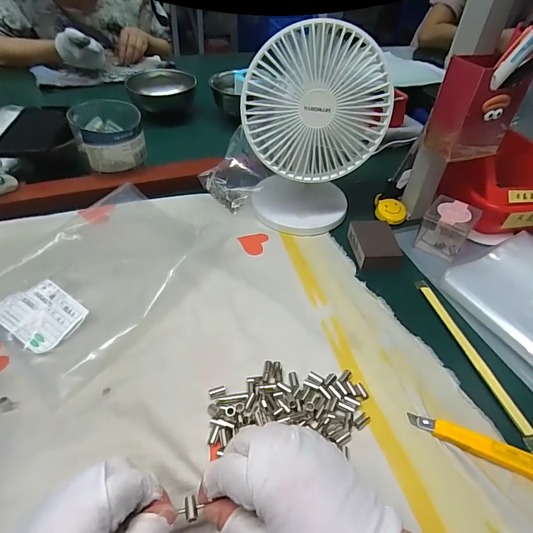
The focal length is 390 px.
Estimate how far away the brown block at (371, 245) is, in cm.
49.3
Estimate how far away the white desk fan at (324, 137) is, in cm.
48.2
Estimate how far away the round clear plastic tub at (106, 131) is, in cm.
58.9
